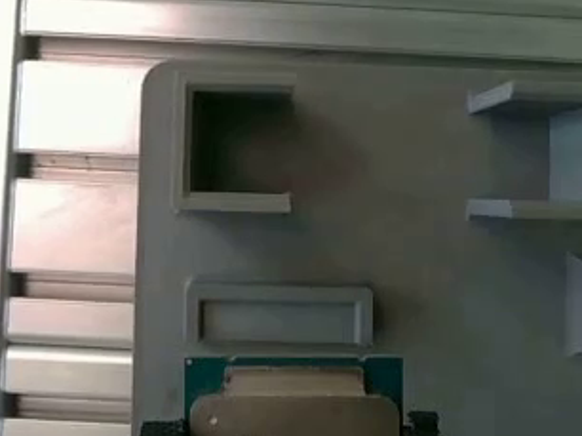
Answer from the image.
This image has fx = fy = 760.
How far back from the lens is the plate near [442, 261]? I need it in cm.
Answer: Approximately 25.2 centimeters.
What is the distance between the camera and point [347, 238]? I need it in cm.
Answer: Approximately 24.9 centimeters.
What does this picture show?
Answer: A grey board with raised holders lies on a slatted metal surface, with a green part and a tan plate at the bottom edge of the view.
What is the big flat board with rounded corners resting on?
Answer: It is resting on a slatted metal surface.
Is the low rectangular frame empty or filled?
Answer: Empty
